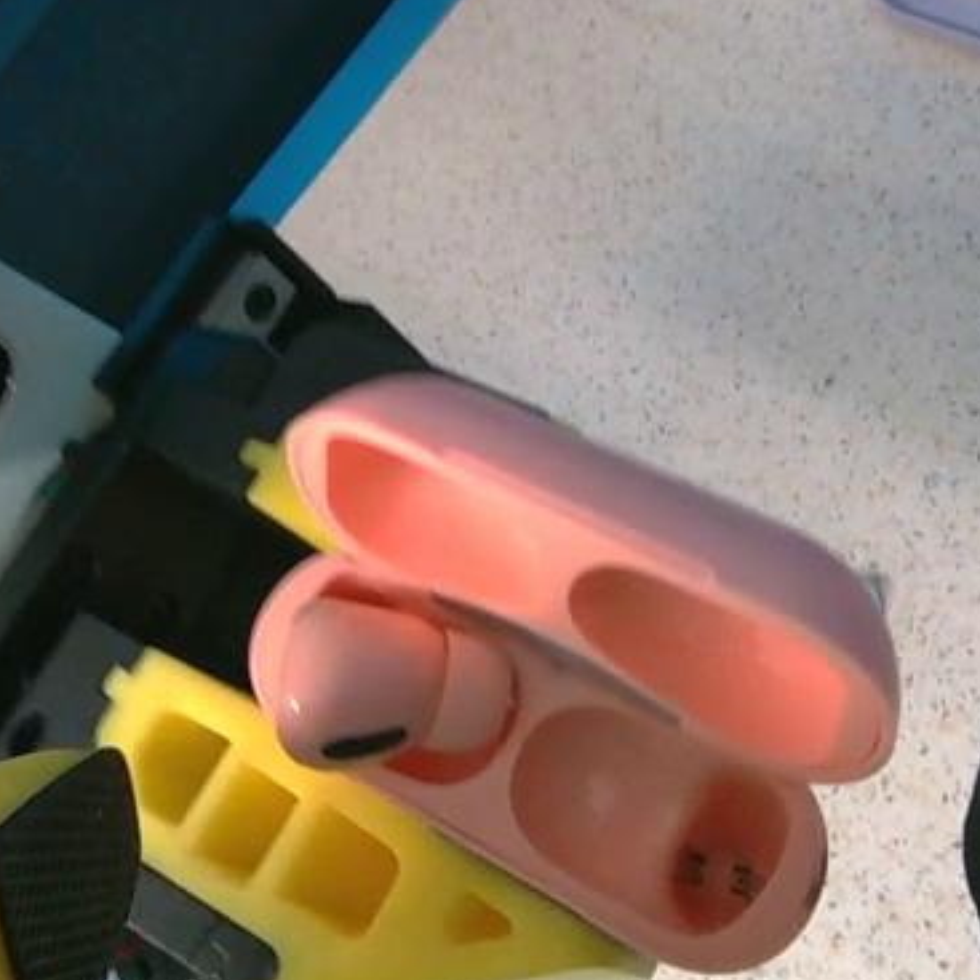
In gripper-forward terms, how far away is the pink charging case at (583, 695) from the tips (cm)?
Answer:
approx. 1.0 cm
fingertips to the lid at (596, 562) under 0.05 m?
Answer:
yes
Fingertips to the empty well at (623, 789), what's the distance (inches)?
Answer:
approx. 0.4 in
